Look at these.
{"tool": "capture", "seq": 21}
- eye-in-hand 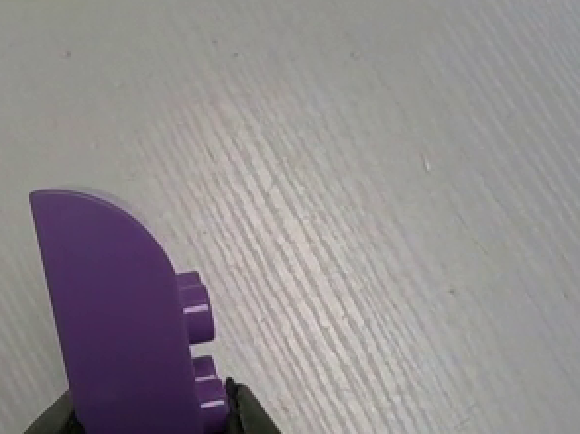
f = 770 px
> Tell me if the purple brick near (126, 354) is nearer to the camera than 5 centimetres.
No
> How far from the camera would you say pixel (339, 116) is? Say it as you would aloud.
Twenty-seven centimetres
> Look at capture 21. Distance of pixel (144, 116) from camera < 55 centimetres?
Yes
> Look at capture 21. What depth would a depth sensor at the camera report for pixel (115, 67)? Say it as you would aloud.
Twenty-seven centimetres
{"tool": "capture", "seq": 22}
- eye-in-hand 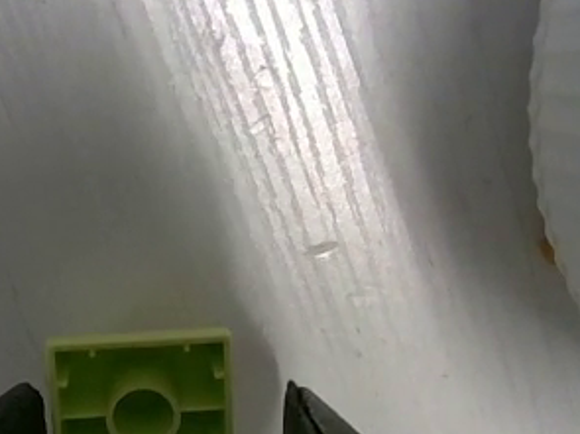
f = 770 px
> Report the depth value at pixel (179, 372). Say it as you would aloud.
Thirteen centimetres
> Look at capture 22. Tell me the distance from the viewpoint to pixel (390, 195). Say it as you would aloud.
Fifteen centimetres
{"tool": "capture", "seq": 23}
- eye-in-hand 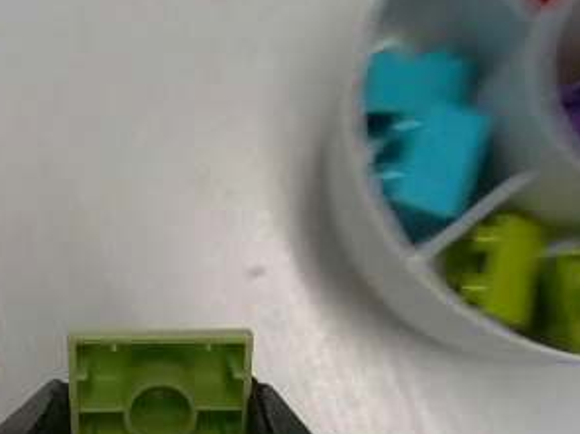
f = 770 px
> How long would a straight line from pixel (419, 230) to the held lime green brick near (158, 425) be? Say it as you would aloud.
Thirteen centimetres
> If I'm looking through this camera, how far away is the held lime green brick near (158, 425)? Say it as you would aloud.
Thirteen centimetres
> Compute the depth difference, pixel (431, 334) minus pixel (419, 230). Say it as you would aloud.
Five centimetres
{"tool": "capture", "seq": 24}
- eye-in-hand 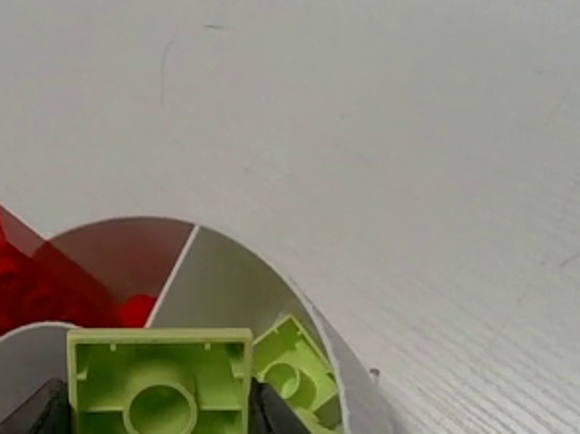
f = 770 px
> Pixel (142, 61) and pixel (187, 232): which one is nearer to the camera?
Pixel (187, 232)
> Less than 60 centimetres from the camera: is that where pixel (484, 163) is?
Yes
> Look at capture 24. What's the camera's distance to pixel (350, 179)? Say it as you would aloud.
Thirty-two centimetres
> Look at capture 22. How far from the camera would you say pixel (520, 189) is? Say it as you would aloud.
Sixteen centimetres
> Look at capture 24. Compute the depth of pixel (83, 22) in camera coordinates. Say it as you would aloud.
Forty-three centimetres
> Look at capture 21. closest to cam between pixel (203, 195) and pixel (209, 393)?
Pixel (209, 393)
